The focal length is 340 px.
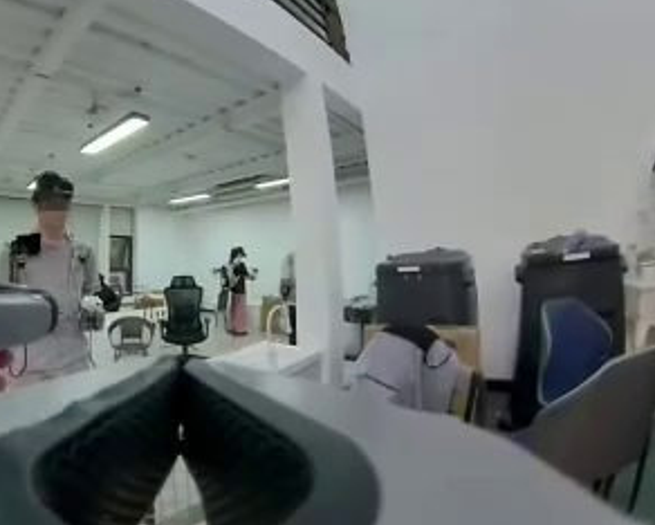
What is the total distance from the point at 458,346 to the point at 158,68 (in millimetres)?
2721

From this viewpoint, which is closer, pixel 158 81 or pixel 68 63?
pixel 68 63

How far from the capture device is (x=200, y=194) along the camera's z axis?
5.253 metres

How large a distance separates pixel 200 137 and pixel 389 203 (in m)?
2.076

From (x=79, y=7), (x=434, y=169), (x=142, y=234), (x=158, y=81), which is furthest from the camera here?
(x=142, y=234)

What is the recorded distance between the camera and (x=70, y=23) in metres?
1.131

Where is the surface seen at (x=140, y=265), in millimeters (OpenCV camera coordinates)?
(-3094, 154, 5147)

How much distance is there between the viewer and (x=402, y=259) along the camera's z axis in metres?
2.286

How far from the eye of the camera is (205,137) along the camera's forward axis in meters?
3.359

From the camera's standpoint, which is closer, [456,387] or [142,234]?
[456,387]

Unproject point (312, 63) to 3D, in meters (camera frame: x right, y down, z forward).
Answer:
(-0.019, -1.429, 2.276)

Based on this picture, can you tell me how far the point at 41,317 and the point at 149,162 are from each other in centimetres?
459.6

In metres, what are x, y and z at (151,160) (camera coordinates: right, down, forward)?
(-2.209, -1.304, 3.799)

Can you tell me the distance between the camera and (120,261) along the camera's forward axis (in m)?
5.128

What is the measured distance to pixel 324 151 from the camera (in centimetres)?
227.6

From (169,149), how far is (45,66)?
2.249 m

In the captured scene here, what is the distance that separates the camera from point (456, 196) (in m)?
2.793

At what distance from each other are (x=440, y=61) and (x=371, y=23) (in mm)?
785

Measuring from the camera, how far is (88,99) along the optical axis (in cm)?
222.9

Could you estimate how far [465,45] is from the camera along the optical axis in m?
2.601

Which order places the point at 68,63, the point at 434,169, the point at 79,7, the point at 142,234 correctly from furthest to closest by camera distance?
the point at 142,234, the point at 434,169, the point at 68,63, the point at 79,7

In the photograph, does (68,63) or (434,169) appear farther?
(434,169)

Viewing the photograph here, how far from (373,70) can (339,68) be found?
41.2 centimetres
